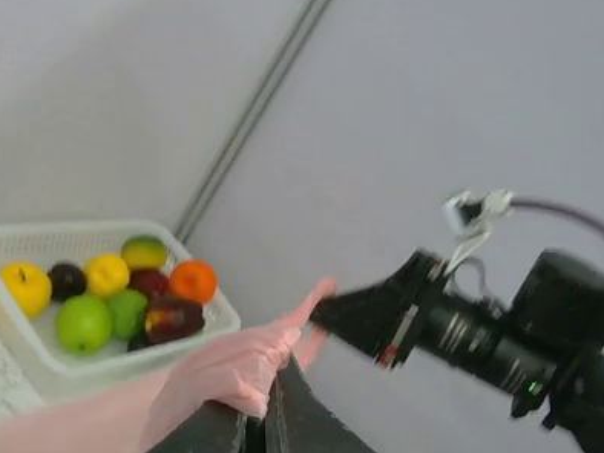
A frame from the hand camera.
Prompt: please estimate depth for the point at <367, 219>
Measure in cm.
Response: 99.2cm

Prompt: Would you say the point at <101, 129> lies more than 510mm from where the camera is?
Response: Yes

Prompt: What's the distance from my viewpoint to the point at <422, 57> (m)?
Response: 0.936m

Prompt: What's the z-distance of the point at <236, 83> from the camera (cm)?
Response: 104.3cm

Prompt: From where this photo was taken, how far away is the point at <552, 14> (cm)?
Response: 83.4cm

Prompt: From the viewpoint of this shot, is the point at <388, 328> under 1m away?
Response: Yes

